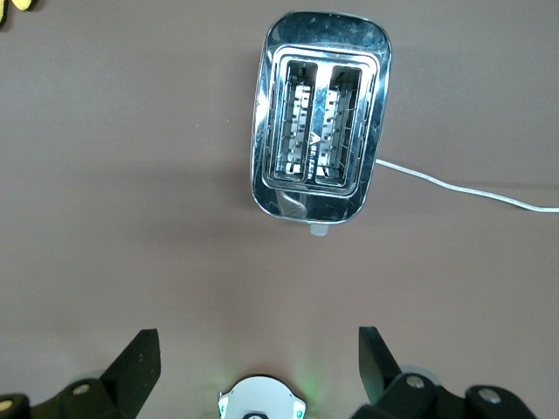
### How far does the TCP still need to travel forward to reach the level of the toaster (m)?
0.255

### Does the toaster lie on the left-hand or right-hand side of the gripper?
right

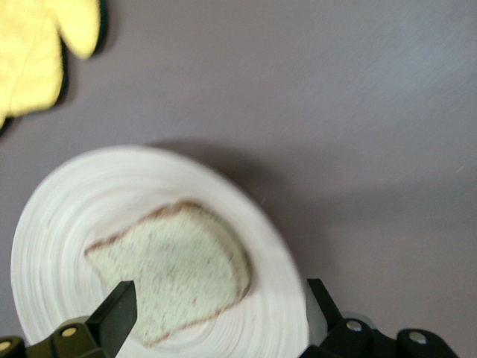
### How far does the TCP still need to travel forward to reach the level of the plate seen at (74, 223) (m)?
0.122

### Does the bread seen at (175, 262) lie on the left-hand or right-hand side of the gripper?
left

